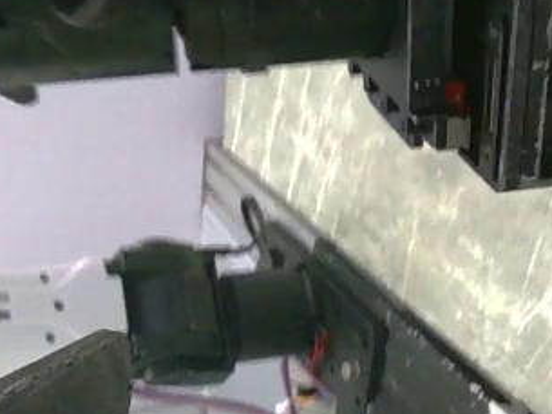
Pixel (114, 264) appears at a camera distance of 0.48 m.
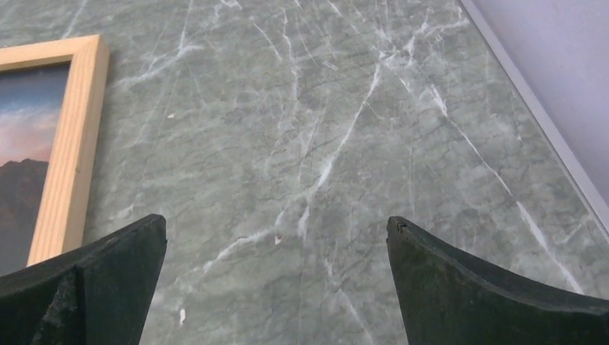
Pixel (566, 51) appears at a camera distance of 0.30 m.
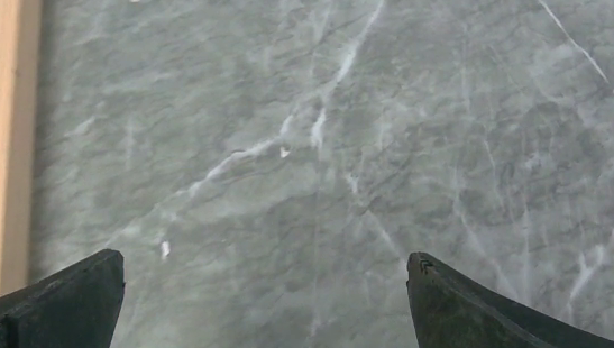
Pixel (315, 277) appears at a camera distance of 0.21 m.
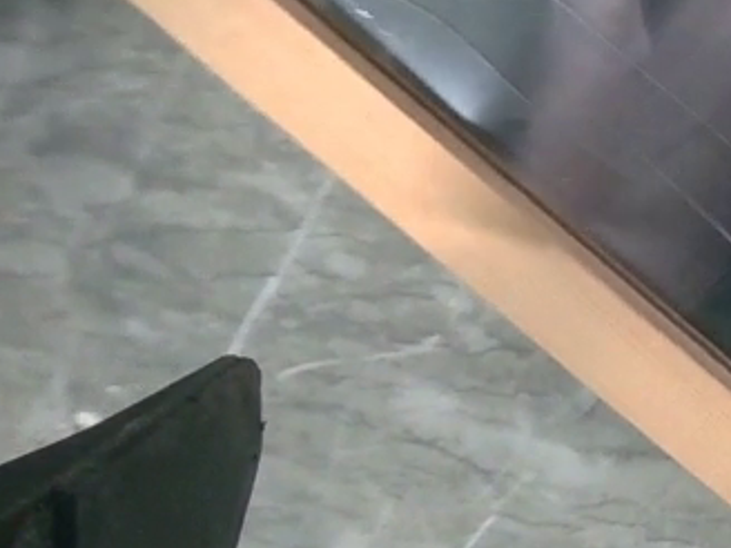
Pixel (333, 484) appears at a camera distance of 0.25 m.
